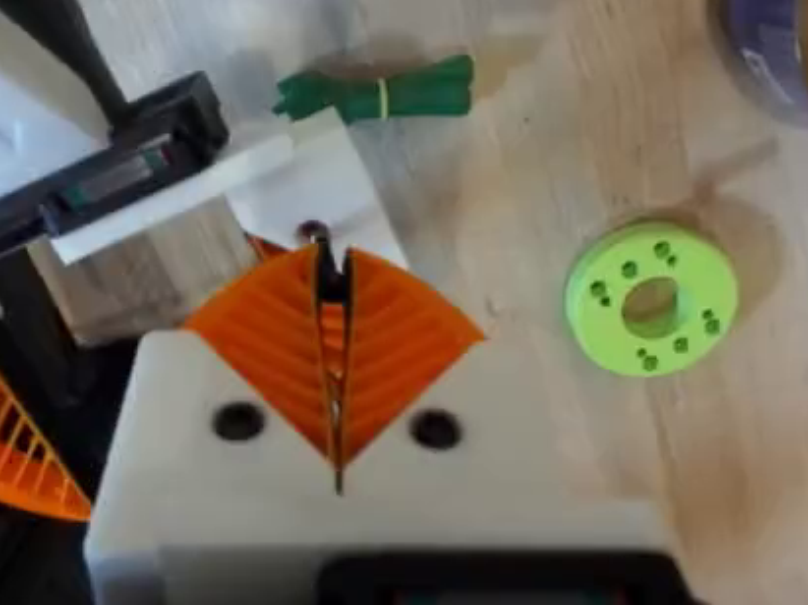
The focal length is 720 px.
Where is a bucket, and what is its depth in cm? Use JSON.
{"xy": [781, 46], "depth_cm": 28.9}
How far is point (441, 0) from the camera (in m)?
0.355
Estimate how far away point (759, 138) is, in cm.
37.5
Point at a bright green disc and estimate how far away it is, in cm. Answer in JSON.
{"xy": [649, 299], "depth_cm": 40.6}
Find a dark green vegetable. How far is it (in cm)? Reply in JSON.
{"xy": [374, 89], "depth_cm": 34.9}
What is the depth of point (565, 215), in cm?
39.2
